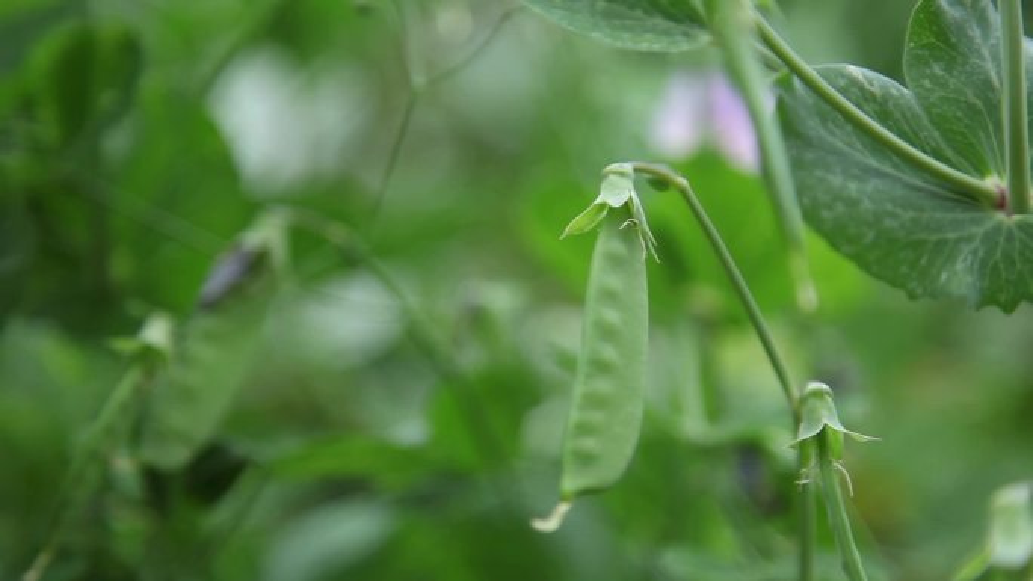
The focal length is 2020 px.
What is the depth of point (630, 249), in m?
0.36
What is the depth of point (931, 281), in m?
0.40
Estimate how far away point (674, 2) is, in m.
0.38
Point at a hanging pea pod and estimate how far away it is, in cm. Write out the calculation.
Location: (607, 346)
Opposite edges: (553, 530), (629, 168)
Size in the image = sqrt((629 - 553)^2 + (530 - 168)^2) = 370 px
True size: about 6.6 cm
Depth = focal length * true size / size in the image = 2020 * 6.6 / 370 = 36.0 cm
